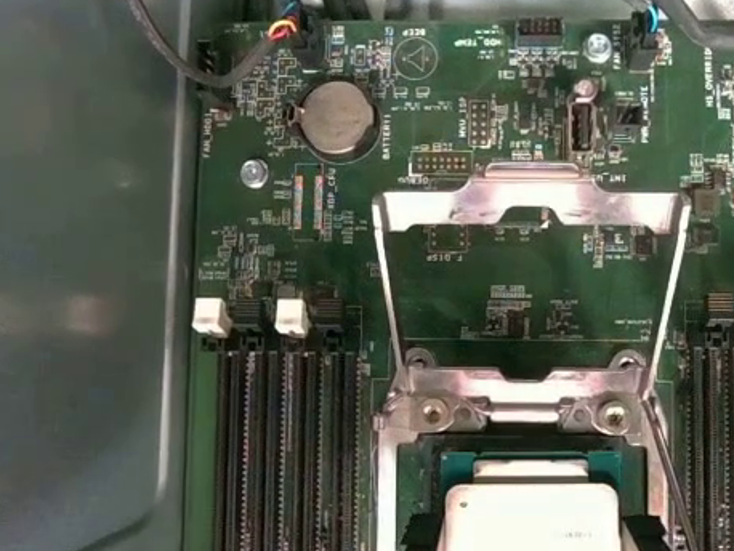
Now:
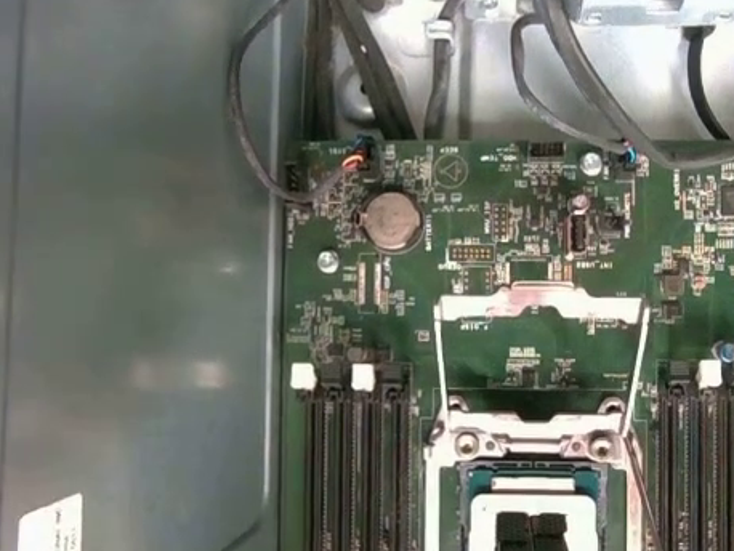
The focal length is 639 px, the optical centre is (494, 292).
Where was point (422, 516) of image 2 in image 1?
[373, 510]
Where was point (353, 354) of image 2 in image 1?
[283, 293]
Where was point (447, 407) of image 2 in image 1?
[404, 360]
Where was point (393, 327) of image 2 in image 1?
[338, 259]
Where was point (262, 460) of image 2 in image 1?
[156, 432]
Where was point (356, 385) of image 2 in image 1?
[281, 327]
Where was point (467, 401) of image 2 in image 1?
[432, 353]
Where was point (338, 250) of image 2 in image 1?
[269, 160]
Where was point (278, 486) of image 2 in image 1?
[182, 470]
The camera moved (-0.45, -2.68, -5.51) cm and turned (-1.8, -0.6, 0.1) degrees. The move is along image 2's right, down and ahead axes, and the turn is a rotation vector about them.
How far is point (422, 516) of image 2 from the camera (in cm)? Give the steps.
Match in image 1: (373, 510)
Lens distortion: small
Corrected for the turn = (373, 510) rotated by (1.8, 0.6, -0.1) degrees = (381, 488)
Disparity in x = 381 − 422 = -41 px
Pixels from centre = 381 − 494 = -113 px
Depth = (focal length × move right − pixels from centre × move ahead) / disparity = (639 × (-0.45) − (-113) × (-5.51)) / (-41) = (-287.55 − 622.63) / (-41) = -910.18 / (-41) = 22.2 cm
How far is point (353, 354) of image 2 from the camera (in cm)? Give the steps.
Match in image 1: (283, 293)
Lens distortion: small
Corrected for the turn = (283, 293) rotated by (1.8, 0.6, -0.1) degrees = (290, 273)
Disparity in y = 273 − 354 = -81 px
Pixels from centre = 273 − 292 = -19 px
Depth = (focal length × move down − pixels from centre × move ahead) / disparity = (639 × (-2.68) − (-19) × (-5.51)) / (-81) = (-1712.52 − 104.69) / (-81) = -1817.21 / (-81) = 22.4 cm
